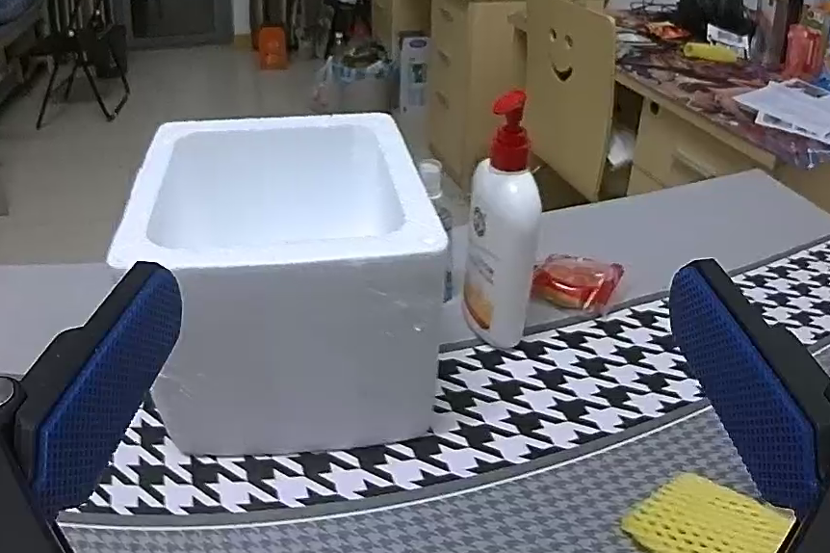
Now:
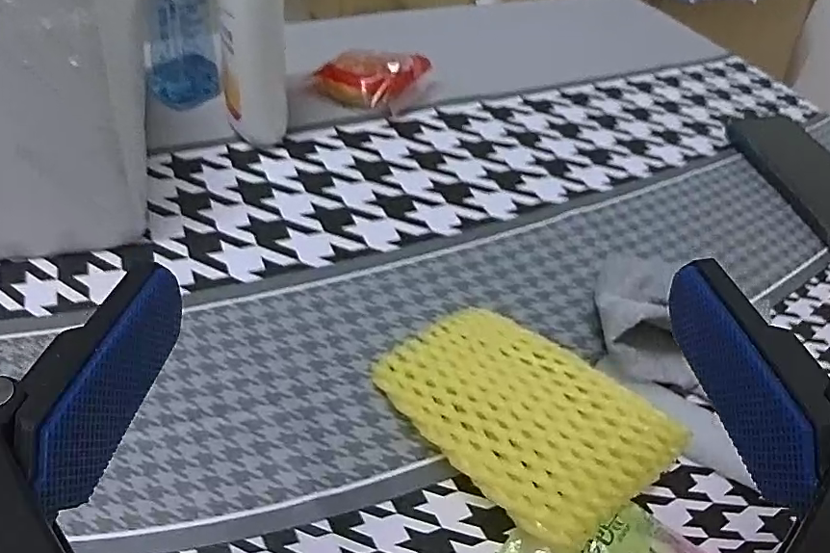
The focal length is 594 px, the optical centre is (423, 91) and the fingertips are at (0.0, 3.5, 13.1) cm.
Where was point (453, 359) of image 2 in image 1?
[679, 510]
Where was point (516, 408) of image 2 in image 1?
[724, 538]
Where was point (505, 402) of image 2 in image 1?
[716, 535]
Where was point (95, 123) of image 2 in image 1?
[418, 361]
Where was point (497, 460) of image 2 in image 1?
out of view
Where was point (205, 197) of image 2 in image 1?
[468, 396]
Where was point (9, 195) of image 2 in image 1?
[319, 402]
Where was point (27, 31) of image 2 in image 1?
[386, 309]
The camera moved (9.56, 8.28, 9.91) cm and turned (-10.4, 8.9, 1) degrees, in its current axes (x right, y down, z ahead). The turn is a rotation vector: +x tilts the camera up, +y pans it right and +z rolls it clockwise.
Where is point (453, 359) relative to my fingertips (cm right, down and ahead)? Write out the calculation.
In image 1: (679, 510)
Lens distortion: too large to triangulate
Depth by eye ~ 21.5 cm
Right of the camera ~ 1.2 cm
Down from the camera ~ 10.4 cm
From the fingertips = (right, down, depth) - fingertips = (1.2, 10.4, 21.5) - (0.0, 3.5, 13.1) = (1.2, 6.9, 8.4) cm
Between the fingers? no
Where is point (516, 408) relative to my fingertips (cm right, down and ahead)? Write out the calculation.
In image 1: (724, 538)
Lens distortion: too large to triangulate
Depth by eye ~ 18.7 cm
Right of the camera ~ 3.3 cm
Down from the camera ~ 11.2 cm
From the fingertips = (right, down, depth) - fingertips = (3.3, 11.2, 18.7) - (0.0, 3.5, 13.1) = (3.3, 7.7, 5.6) cm
Between the fingers? no
